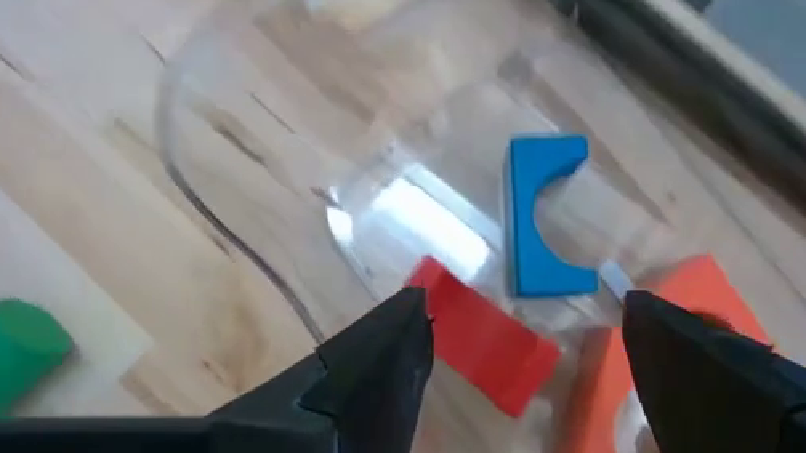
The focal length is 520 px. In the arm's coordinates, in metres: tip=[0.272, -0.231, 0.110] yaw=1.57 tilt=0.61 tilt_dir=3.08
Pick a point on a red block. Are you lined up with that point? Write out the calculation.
Red block: pixel (481, 336)
Going straight down, the gripper lands at: (500, 326)
Offset right in the image ~ -0.007 m
Offset up in the image ~ -0.003 m
Image right, in the arm's axes = (cos(yaw), sin(yaw)) = (cos(1.57), sin(1.57)) = (0.001, 1.000)
Image up, in the arm's axes = (-sin(yaw), cos(yaw)) = (-1.000, 0.001)
Move = offset right * image right + offset up * image up = -0.007 * (0.001, 1.000) + (-0.003) * (-1.000, 0.001) = (0.003, -0.007) m
Goal = tip + move = (0.272, -0.231) + (0.003, -0.007) = (0.275, -0.238) m
Distance to move = sqrt(0.003**2 + (-0.007)**2) = 0.008 m
Lined up (within 0.02 m)? 0.008 < 0.02, so yes
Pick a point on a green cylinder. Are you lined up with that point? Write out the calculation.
Green cylinder: pixel (12, 336)
Going straight down, the gripper lands at: (500, 326)
Offset right in the image ~ -0.176 m
Offset up in the image ~ -0.004 m
Image right, in the arm's axes = (cos(yaw), sin(yaw)) = (cos(1.57), sin(1.57)) = (0.001, 1.000)
Image up, in the arm's axes = (-sin(yaw), cos(yaw)) = (-1.000, 0.001)
Move = offset right * image right + offset up * image up = -0.176 * (0.001, 1.000) + (-0.004) * (-1.000, 0.001) = (0.004, -0.176) m
Goal = tip + move = (0.272, -0.231) + (0.004, -0.176) = (0.276, -0.407) m
Distance to move = sqrt(0.004**2 + (-0.176)**2) = 0.176 m
Lined up (within 0.02 m)? 0.176 >= 0.02, so no
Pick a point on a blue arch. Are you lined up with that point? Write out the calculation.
Blue arch: pixel (527, 234)
Going straight down, the gripper lands at: (500, 326)
Offset right in the image ~ 0.010 m
Offset up in the image ~ 0.034 m
Image right, in the arm's axes = (cos(yaw), sin(yaw)) = (cos(1.57), sin(1.57)) = (0.001, 1.000)
Image up, in the arm's axes = (-sin(yaw), cos(yaw)) = (-1.000, 0.001)
Move = offset right * image right + offset up * image up = 0.010 * (0.001, 1.000) + 0.034 * (-1.000, 0.001) = (-0.034, 0.010) m
Goal = tip + move = (0.272, -0.231) + (-0.034, 0.010) = (0.238, -0.221) m
Distance to move = sqrt((-0.034)**2 + 0.010**2) = 0.035 m
Lined up (within 0.02 m)? 0.035 >= 0.02, so no
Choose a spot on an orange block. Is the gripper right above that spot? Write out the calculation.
Orange block: pixel (600, 410)
Going straight down, the gripper lands at: (500, 326)
Offset right in the image ~ 0.034 m
Offset up in the image ~ -0.029 m
Image right, in the arm's axes = (cos(yaw), sin(yaw)) = (cos(1.57), sin(1.57)) = (0.001, 1.000)
Image up, in the arm's axes = (-sin(yaw), cos(yaw)) = (-1.000, 0.001)
Move = offset right * image right + offset up * image up = 0.034 * (0.001, 1.000) + (-0.029) * (-1.000, 0.001) = (0.029, 0.034) m
Goal = tip + move = (0.272, -0.231) + (0.029, 0.034) = (0.301, -0.197) m
Distance to move = sqrt(0.029**2 + 0.034**2) = 0.045 m
Lined up (within 0.02 m)? 0.045 >= 0.02, so no
